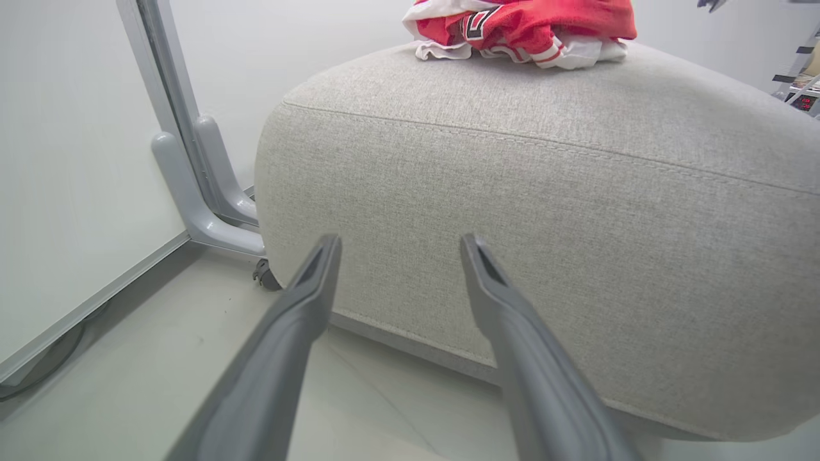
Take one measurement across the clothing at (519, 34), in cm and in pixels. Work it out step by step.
True size ≈ 22.2 cm
Endpoints: (412, 34), (636, 34)
Size in pixels = 636 − 412 = 224 px
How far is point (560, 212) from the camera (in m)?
0.21
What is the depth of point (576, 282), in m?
0.22
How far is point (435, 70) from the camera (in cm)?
28.3
